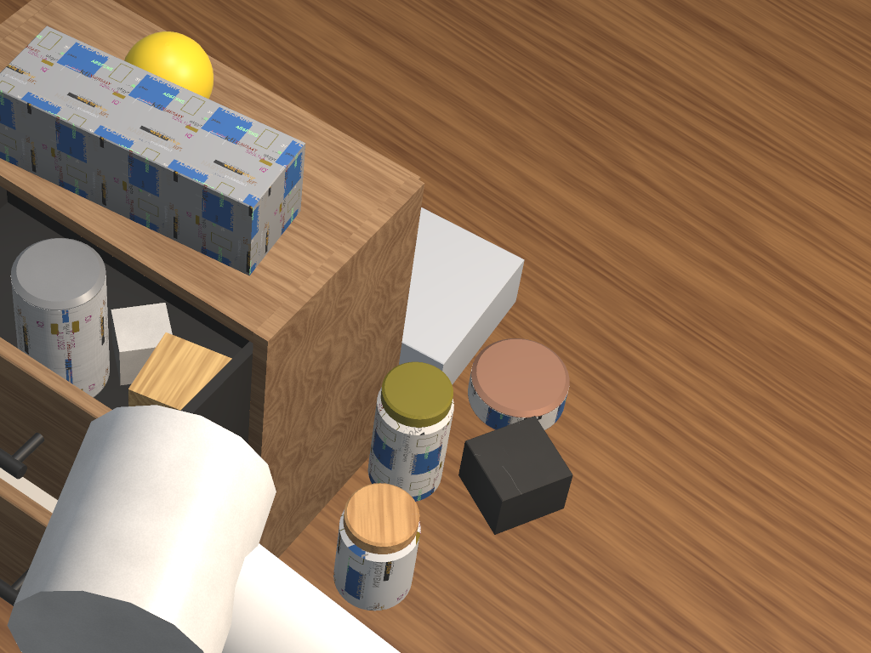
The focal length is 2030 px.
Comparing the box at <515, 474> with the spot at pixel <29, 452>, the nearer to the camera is the spot at pixel <29, 452>.
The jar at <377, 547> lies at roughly 154 cm from the camera.
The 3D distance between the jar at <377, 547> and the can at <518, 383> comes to 25 cm.
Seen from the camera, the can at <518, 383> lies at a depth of 173 cm.
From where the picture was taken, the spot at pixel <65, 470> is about 142 cm away.
